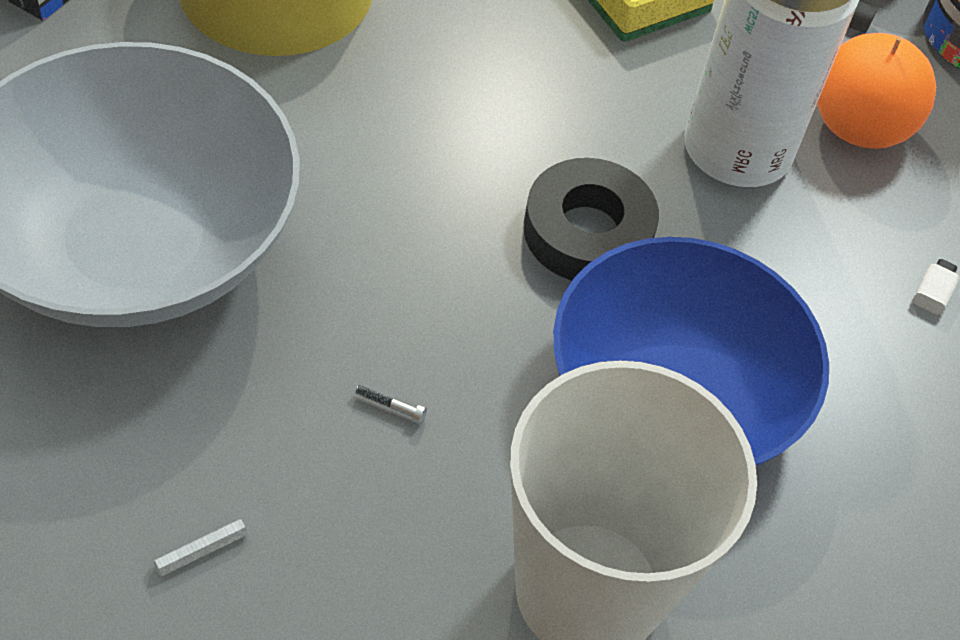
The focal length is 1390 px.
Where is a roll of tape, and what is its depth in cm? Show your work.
Location: (589, 191)
Opposite edges: (526, 242), (642, 180)
Size in the image = sqrt((642 - 526)**2 + (242 - 180)**2) = 132 px
Real size ~ 7.0 cm
Depth = focal length * real size / size in the image = 1390 * 7.0 / 132 = 73.7 cm
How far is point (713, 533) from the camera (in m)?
0.54
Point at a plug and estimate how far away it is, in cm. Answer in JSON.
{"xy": [937, 286], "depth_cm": 70.6}
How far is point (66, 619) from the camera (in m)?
0.58
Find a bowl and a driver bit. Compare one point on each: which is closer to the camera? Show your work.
Bowl: at (703, 331), depth ~ 68.6 cm
Driver bit: at (200, 547), depth ~ 59.6 cm
Compare the depths: 59.6 < 68.6
Closer to the camera: driver bit
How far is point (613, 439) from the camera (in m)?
0.57
